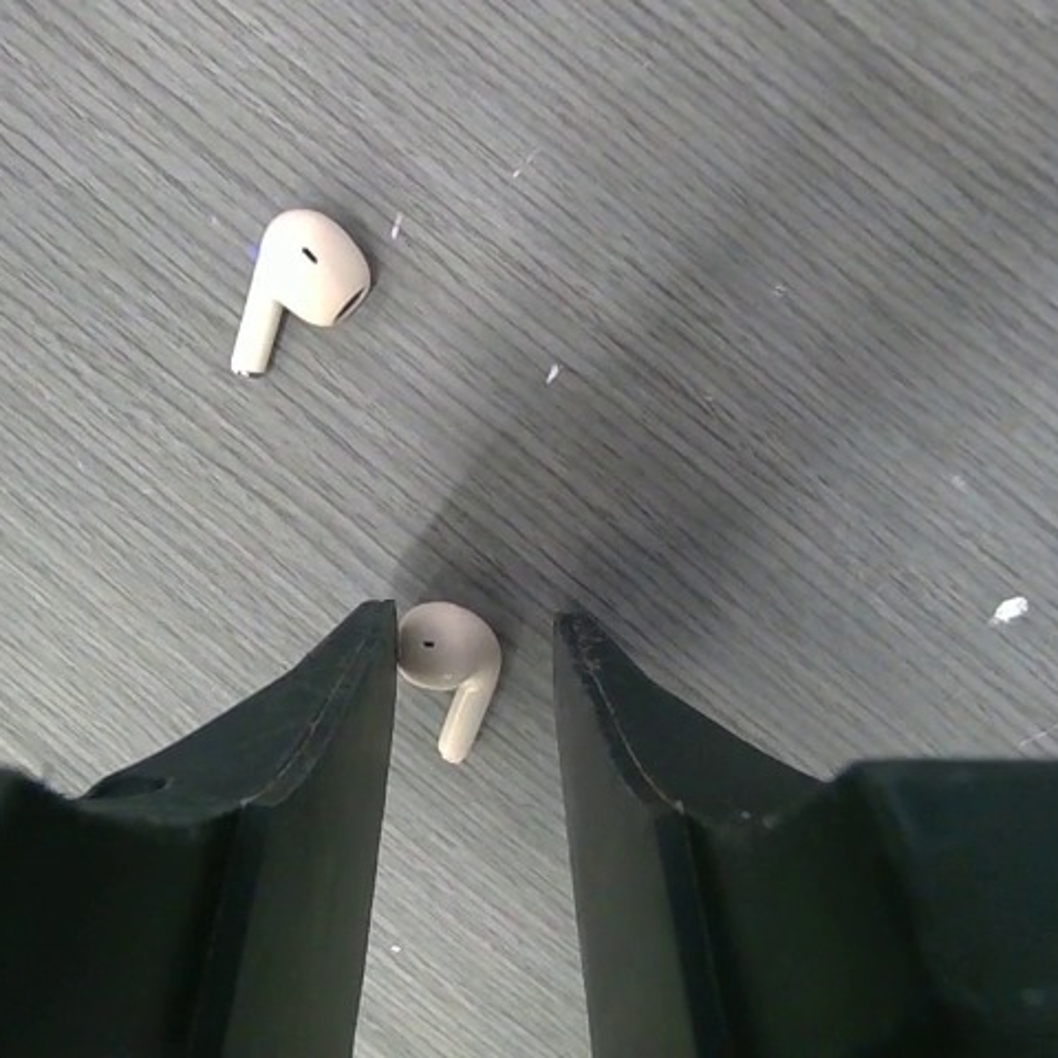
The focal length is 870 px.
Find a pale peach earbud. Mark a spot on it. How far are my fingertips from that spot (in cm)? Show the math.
Where the fingertips would meet: pixel (469, 632), depth ≈ 14.9 cm
Pale peach earbud: pixel (448, 664), depth ≈ 14.8 cm
Ahead = object depth − fingertip depth = 14.8 − 14.9 = -0.1 cm
Right of the fingertips ≈ -0.4 cm
Down from the fingertips ≈ 0.5 cm
Total distance = √(ahead² + right² + down²) = √((-0.1)² + (-0.4)² + 0.5²) = 0.6 cm
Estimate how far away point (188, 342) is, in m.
0.153
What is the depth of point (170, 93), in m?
0.142
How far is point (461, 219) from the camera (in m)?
0.136
